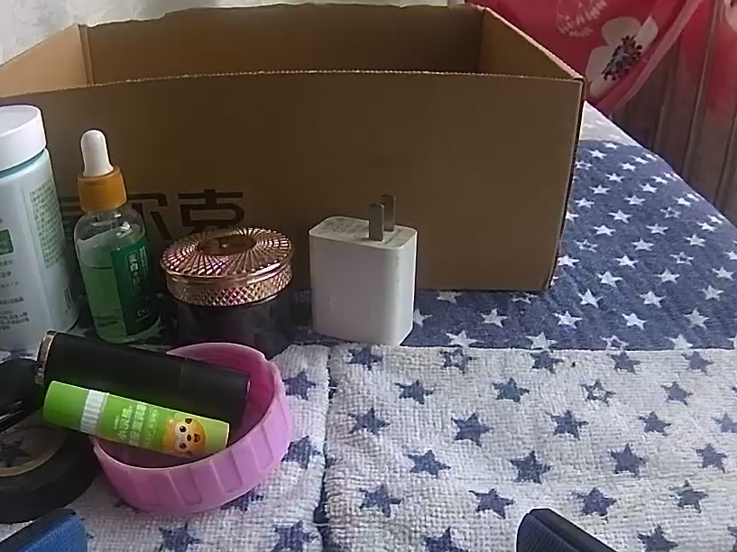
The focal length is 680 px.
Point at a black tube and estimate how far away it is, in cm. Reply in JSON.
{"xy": [197, 388], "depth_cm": 23.2}
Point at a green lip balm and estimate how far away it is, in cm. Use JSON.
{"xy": [111, 417], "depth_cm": 21.7}
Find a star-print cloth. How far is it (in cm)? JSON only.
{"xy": [667, 396], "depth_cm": 25.4}
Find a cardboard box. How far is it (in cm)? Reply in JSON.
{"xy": [281, 115], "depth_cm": 27.1}
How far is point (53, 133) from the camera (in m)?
0.278
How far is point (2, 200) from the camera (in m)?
0.250
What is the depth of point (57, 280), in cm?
28.9
